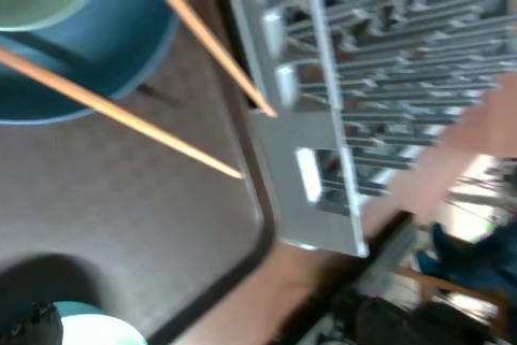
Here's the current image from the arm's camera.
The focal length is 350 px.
How far is the blue plate at (104,47) from the end effector fingertips?
A. 4.9 inches
B. 7.8 inches
-> B. 7.8 inches
